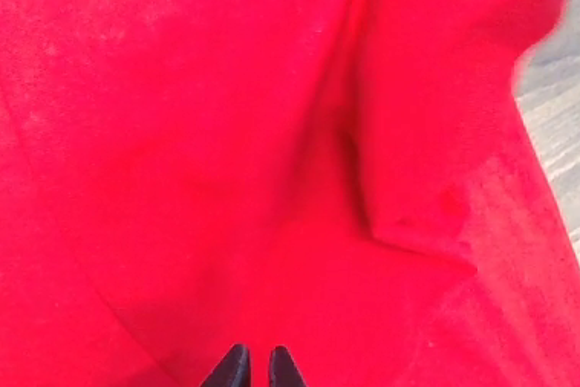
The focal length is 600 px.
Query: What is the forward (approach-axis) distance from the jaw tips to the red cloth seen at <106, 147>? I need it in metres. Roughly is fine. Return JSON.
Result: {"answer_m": 0.06}
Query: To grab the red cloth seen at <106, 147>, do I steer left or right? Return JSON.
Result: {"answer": "left"}
